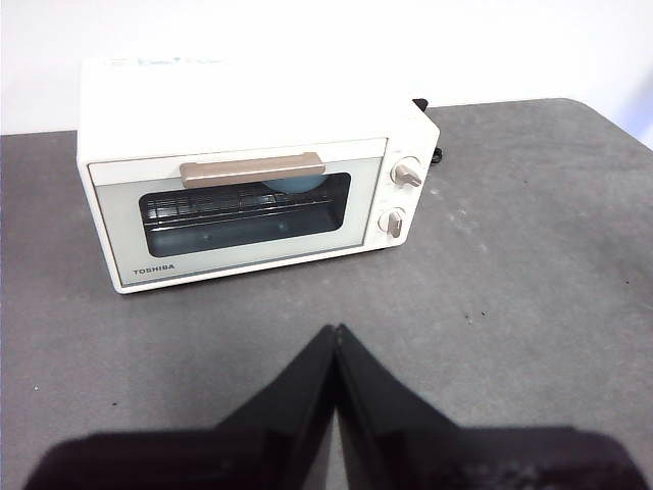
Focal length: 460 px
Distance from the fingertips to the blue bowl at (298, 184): three hundred ninety-one millimetres.
